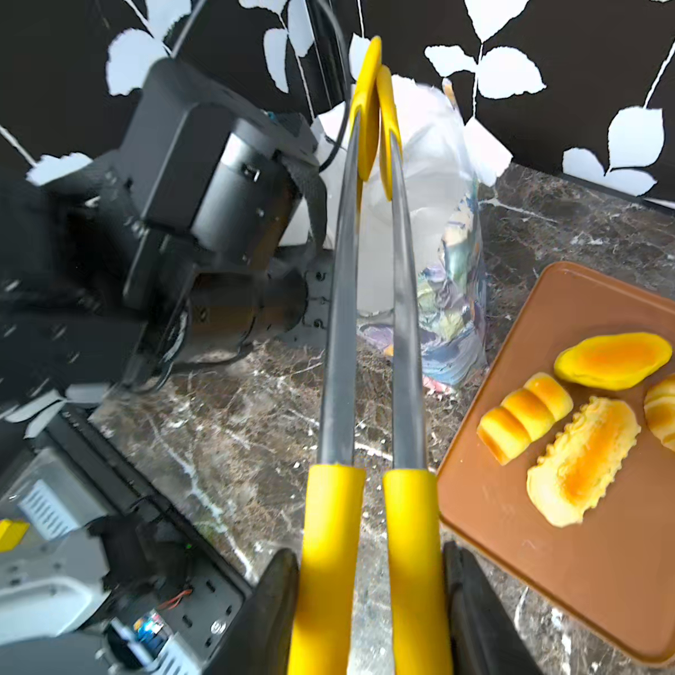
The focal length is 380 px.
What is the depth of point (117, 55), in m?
0.458
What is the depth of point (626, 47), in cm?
46.3
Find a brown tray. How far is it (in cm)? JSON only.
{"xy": [622, 568], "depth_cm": 39.8}
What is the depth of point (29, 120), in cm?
42.1
